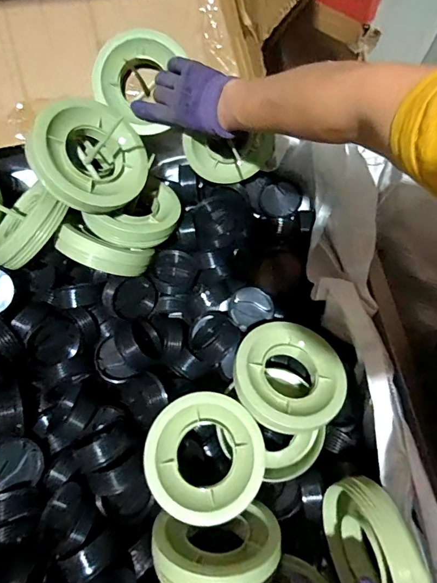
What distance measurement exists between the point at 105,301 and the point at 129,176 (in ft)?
0.558

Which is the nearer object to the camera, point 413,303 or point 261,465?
point 261,465

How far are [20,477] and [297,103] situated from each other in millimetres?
520

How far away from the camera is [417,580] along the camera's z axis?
1.203 ft

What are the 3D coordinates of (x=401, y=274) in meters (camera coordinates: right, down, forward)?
(0.252, -0.024, 0.532)

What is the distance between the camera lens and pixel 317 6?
407mm

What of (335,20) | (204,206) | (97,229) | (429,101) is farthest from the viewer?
(204,206)

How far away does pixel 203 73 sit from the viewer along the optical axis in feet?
1.538

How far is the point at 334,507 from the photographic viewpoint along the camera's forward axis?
0.482 meters

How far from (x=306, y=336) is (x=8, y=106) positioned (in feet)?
1.682

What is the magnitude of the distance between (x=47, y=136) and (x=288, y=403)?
1.345ft

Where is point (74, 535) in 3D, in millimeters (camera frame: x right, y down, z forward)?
(-161, 272, 450)

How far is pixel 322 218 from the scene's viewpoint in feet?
1.750

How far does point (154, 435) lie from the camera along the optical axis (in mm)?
458

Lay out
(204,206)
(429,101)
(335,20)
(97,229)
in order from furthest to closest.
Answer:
(204,206) → (97,229) → (335,20) → (429,101)

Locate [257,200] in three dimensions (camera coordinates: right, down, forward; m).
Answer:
(0.065, -0.154, 0.642)

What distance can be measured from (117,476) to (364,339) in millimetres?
325

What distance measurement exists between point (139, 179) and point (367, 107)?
28.9 centimetres

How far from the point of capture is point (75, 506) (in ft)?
1.589

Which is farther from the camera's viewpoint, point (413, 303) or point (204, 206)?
point (204, 206)

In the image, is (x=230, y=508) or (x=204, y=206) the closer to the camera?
(x=230, y=508)

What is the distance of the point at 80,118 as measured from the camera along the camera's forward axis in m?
0.449

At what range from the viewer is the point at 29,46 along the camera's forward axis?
0.515 meters
